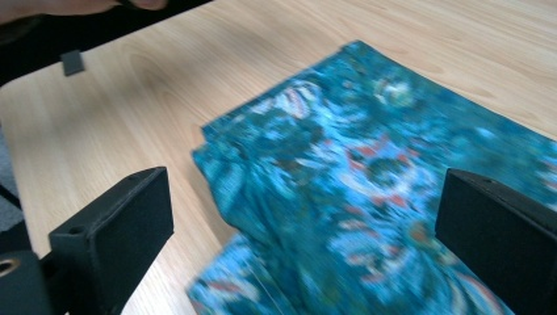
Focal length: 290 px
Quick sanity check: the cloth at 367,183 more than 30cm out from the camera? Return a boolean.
false
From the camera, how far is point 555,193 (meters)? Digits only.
0.182
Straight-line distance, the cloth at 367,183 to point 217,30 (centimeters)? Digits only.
26.5
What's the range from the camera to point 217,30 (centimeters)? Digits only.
34.7
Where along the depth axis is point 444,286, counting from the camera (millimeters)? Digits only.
158
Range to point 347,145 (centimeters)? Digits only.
21.2
